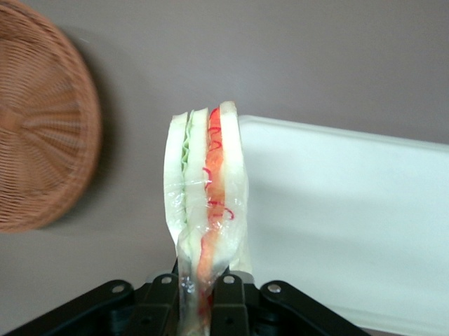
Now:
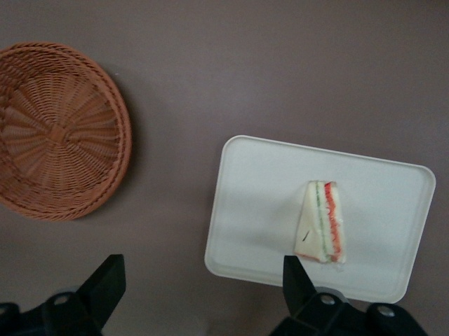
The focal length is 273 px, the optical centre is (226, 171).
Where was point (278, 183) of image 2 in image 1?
[298, 181]
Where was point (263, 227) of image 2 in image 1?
[278, 238]
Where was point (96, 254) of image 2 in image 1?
[67, 271]
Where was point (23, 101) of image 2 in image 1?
out of view
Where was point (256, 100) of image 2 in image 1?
[267, 69]
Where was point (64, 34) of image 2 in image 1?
out of view
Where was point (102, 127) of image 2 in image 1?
[65, 109]
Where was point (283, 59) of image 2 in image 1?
[303, 12]
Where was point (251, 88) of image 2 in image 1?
[260, 53]
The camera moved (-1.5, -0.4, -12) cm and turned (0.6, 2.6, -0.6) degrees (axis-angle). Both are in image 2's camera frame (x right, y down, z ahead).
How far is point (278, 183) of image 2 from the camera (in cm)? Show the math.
Match in image 1: (298, 181)
Lens distortion: small
Corrected for the turn = (298, 181) rotated by (-0.6, -2.6, 0.6) degrees = (285, 184)
Disparity in x = 285 - 278 = 7 px, too small to triangulate
Estimated depth ≈ 49.5 cm
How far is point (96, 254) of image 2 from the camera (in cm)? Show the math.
Match in image 1: (67, 271)
Lens distortion: small
Corrected for the turn = (67, 271) rotated by (-0.6, -2.6, 0.6) degrees = (48, 275)
Disparity in x = 48 - 96 = -48 px
Pixels from centre = 48 - 226 = -178 px
Depth = (focal length × move right - pixels from centre × move ahead) / disparity = (273 × (-1.5) - (-178) × (-12)) / (-48) = (-409.5 - 2136) / (-48) = -2545.5 / (-48) = 53.0 cm
